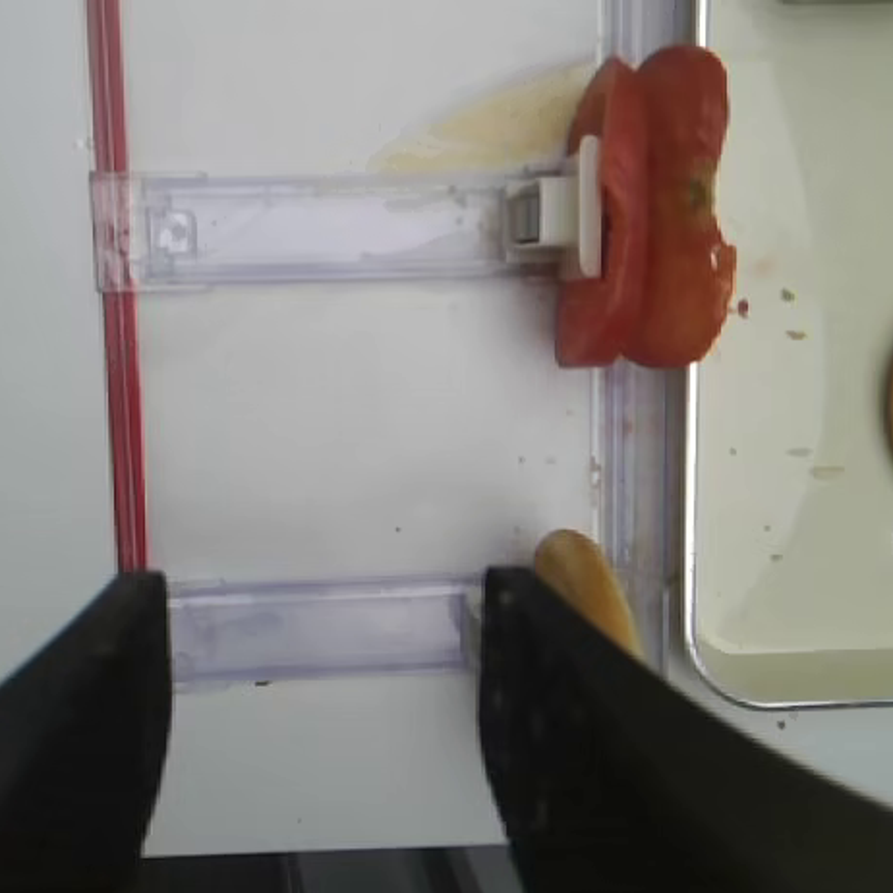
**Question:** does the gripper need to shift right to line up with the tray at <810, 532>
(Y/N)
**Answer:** Y

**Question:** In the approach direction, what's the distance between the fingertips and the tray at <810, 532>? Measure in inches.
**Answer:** 7.5 in or so.

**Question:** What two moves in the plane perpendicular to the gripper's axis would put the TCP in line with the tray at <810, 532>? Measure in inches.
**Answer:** Shift 6.7 in to the right and 3.4 in down.

